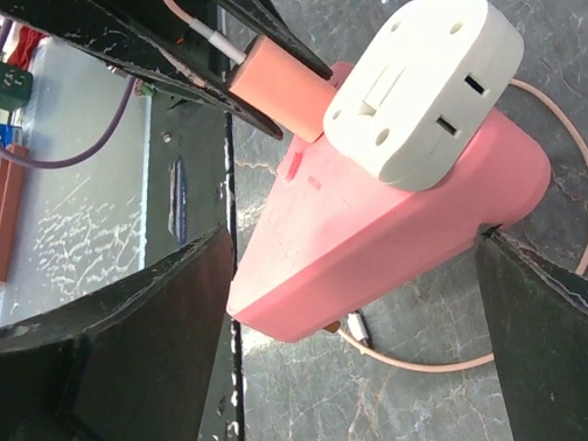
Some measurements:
Starting a slow downward pan at the top of the picture, which would a viewer see before the other: the white adapter or the pink socket block near 351,236?
=> the white adapter
For someone being photographed and looking back at this camera, is the white adapter on their left or right?
=> left
Suppose the right side of the image were blacked out. Would the white adapter be hidden?
=> yes
